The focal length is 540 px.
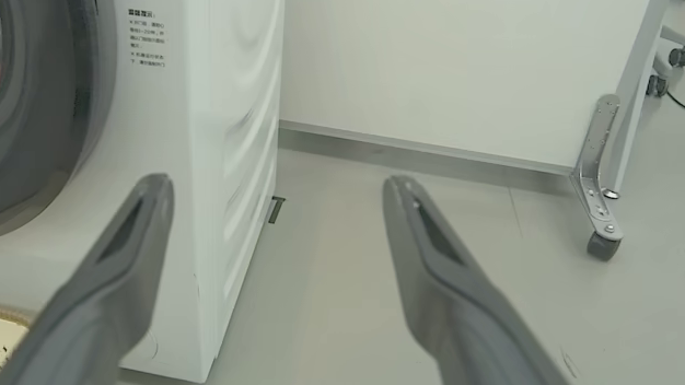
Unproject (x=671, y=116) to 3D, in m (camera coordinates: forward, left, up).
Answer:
(1.506, -0.837, 0.201)

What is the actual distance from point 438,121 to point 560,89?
208 mm

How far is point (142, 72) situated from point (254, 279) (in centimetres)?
46.3

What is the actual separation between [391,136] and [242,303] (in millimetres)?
463

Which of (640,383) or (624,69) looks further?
(624,69)

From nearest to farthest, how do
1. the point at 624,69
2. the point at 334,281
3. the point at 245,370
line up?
the point at 245,370 < the point at 334,281 < the point at 624,69

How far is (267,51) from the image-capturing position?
2.210 feet

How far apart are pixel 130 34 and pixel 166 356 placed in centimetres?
36.5

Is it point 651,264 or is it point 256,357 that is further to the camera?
point 651,264

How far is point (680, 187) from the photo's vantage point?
47.17 inches

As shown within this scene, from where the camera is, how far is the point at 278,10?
0.704 metres

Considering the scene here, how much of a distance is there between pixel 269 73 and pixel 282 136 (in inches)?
17.73

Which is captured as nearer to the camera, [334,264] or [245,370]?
[245,370]

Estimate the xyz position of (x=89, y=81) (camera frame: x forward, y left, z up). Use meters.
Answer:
(0.364, 0.184, 0.080)

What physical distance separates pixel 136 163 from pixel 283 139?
724 mm

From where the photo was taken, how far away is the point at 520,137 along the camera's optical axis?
103.7 centimetres

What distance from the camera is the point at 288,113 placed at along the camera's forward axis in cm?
105.4

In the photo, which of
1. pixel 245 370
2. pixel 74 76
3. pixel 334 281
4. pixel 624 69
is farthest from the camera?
pixel 624 69

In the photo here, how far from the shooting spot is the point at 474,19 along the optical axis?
3.005ft

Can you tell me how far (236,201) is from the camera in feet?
2.090

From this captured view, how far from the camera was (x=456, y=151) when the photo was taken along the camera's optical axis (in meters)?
1.071

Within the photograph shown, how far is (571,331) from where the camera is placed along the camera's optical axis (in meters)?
0.819

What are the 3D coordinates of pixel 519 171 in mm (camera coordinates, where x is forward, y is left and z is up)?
(1185, -358, 48)
